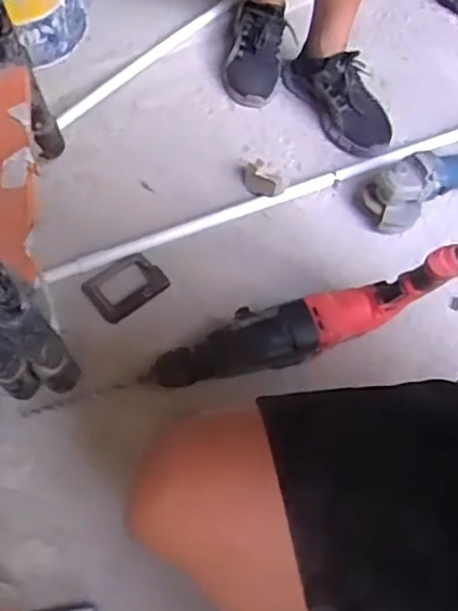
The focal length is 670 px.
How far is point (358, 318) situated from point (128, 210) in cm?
41.5

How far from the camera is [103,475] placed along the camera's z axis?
81.4 cm

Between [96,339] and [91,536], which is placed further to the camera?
[96,339]

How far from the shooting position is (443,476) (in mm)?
472

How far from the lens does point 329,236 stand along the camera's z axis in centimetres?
101.9

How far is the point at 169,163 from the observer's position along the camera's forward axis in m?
1.091

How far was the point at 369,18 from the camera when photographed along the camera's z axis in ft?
4.167

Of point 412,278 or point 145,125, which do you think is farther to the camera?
point 145,125

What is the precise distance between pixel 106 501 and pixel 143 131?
0.599 m

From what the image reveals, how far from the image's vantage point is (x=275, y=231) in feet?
3.331

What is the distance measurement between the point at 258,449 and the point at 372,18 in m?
1.063

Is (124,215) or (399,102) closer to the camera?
(124,215)

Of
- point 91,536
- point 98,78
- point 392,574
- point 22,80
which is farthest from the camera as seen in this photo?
point 98,78

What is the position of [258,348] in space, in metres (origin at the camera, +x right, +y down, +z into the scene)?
(0.038, 0.054, 0.861)

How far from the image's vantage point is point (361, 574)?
45.4cm

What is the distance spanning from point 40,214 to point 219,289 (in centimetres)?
32.0

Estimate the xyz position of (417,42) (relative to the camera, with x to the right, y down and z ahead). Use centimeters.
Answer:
(36.6, -50.9, 126.7)

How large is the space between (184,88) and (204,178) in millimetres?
198

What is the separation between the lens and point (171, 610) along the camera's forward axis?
0.750 meters

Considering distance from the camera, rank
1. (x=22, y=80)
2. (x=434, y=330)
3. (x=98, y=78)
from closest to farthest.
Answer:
(x=22, y=80), (x=434, y=330), (x=98, y=78)

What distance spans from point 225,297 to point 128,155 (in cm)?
31.0

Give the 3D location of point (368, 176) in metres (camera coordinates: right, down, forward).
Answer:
(0.222, -0.204, 1.053)

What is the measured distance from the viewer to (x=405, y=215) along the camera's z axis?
1014mm
